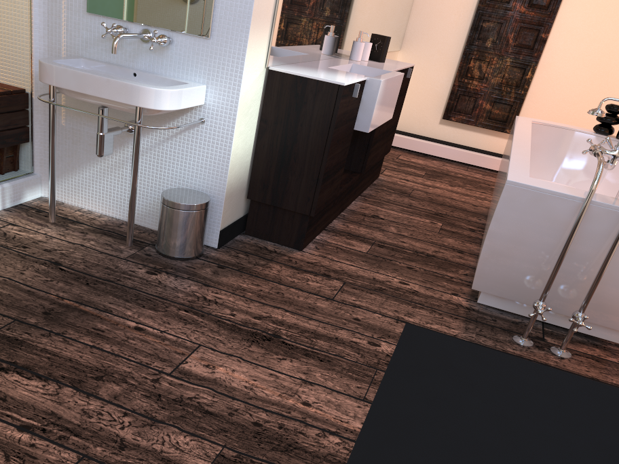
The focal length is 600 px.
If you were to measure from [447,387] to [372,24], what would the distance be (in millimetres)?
4006

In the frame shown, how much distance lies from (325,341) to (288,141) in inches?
40.8

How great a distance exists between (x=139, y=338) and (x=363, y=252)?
1.43m

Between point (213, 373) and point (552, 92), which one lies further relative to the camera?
point (552, 92)

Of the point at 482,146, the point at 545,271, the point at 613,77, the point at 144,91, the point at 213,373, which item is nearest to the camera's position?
the point at 213,373

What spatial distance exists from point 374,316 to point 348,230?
986 millimetres

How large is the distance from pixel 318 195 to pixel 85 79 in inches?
45.0

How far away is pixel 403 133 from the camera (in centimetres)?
581

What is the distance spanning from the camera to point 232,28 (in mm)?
2523

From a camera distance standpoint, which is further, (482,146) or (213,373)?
(482,146)

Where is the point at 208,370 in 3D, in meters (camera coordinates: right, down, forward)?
(-0.34, 0.46, 1.99)

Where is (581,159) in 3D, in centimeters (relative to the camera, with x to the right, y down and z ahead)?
(185, -49, 414)

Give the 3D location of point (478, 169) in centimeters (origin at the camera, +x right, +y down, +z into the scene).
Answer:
(154, -57, 553)

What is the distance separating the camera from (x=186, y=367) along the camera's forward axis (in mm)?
1982

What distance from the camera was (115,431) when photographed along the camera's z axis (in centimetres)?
166

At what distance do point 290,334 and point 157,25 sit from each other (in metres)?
1.44

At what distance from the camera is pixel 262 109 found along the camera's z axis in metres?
2.85

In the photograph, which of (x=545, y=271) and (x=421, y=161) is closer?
(x=545, y=271)

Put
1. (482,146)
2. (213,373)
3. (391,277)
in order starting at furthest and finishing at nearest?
1. (482,146)
2. (391,277)
3. (213,373)

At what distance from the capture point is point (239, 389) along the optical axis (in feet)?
6.31

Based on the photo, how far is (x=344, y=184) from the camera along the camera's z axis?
11.7 ft

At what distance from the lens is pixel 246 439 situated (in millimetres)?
1724

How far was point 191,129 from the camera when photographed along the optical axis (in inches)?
107
